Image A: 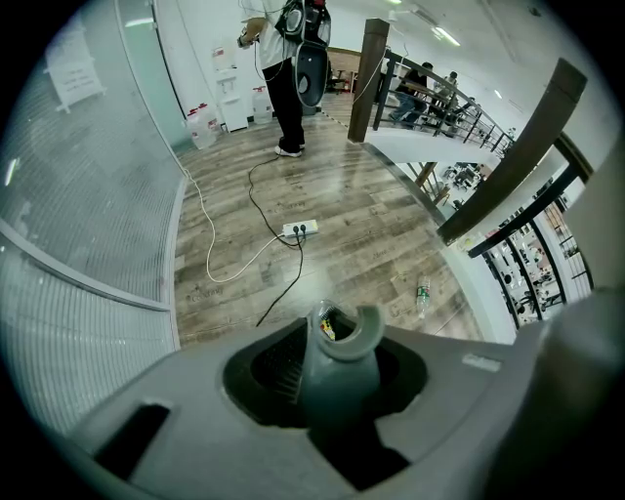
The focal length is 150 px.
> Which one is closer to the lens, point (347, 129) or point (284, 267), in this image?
point (284, 267)
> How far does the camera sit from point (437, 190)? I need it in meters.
3.89 metres
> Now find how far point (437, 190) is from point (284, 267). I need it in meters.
5.54 metres
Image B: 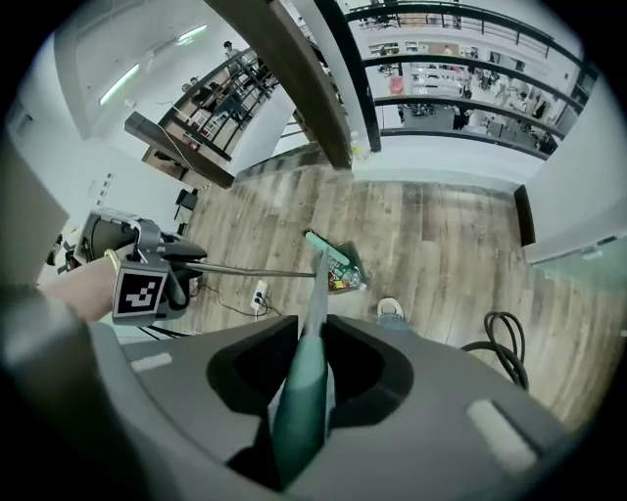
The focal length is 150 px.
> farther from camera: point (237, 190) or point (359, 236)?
point (237, 190)
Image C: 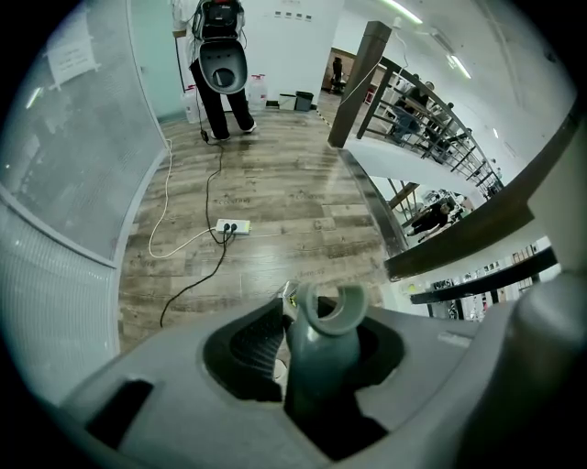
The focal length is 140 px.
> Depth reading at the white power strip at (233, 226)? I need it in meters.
0.79 metres
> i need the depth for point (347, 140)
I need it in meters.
1.39 metres
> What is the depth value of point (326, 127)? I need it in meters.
1.71 metres
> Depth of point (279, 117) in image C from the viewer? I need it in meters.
1.68 metres
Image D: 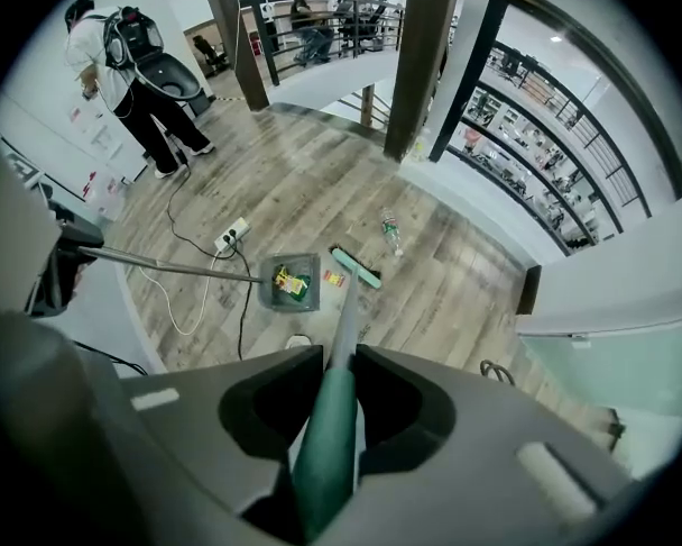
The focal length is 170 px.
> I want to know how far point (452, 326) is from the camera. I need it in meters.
0.70 metres
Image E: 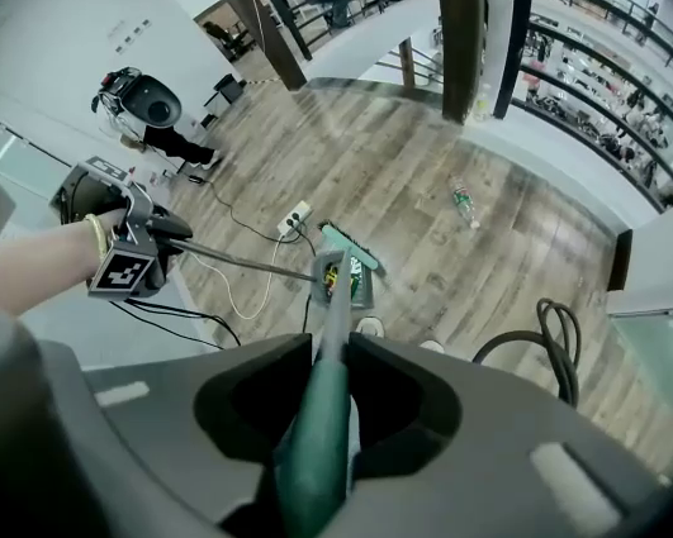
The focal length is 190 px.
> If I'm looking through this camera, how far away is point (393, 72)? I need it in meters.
1.96 metres
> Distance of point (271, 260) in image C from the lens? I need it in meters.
0.78 metres
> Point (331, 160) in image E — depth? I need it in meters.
1.02 metres
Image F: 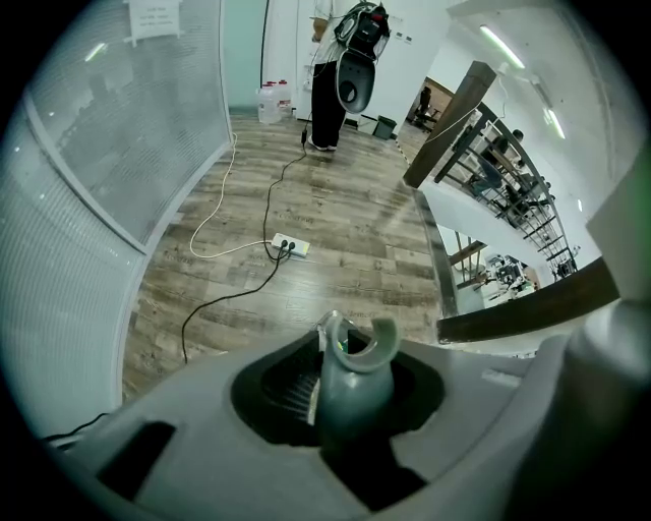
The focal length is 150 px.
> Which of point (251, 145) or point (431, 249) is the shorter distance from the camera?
point (431, 249)
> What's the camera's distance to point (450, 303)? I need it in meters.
0.92 metres
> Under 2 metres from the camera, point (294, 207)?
yes
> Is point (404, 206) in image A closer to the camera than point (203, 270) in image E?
yes
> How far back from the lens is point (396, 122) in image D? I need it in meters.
0.69 metres
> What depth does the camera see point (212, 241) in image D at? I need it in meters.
0.84 metres
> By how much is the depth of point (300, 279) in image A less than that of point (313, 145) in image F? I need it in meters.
0.65 metres
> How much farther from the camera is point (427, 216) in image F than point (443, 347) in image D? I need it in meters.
0.62 metres
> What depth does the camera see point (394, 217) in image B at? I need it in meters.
0.74 metres
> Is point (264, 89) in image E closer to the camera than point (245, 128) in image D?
no
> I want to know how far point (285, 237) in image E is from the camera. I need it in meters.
1.03 metres
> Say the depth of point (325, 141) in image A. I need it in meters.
1.52 metres
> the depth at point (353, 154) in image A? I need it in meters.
1.39 metres
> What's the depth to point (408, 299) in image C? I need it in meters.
0.67 metres
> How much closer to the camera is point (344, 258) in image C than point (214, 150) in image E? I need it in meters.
0.60 metres
